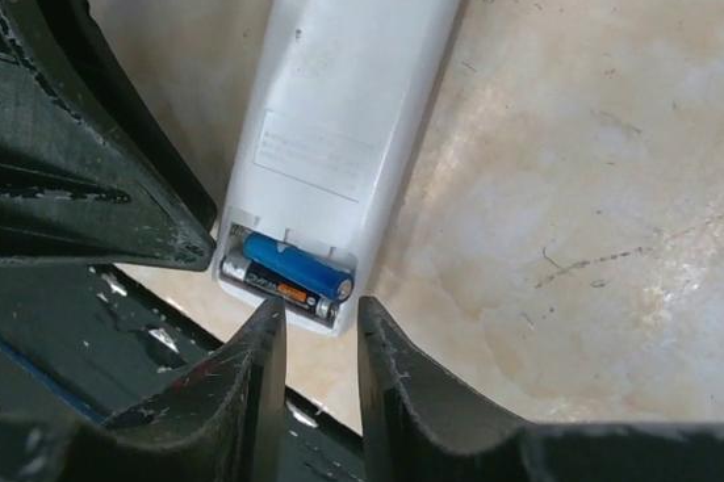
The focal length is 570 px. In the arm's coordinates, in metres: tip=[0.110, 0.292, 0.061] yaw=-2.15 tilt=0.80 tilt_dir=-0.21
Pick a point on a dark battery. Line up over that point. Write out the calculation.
Dark battery: at (246, 271)
Spot straight below the gripper: (363, 280)
Offset right in the image ≈ -0.043 m
Offset up in the image ≈ 0.000 m
Image right, in the arm's axes = (cos(yaw), sin(yaw)) = (cos(-2.15), sin(-2.15)) = (-0.547, -0.837)
Image up, in the arm's axes = (-sin(yaw), cos(yaw)) = (0.837, -0.547)
Move = offset right · image right + offset up · image up = -0.043 · (-0.547, -0.837) + 0.000 · (0.837, -0.547) = (0.024, 0.036) m
Target = tip + move = (0.110, 0.292) + (0.024, 0.036) = (0.134, 0.328) m
Length of the move = √(0.024² + 0.036²) = 0.043 m
Lined up to begin with (within 0.02 m)? 0.043 ≥ 0.02, so no
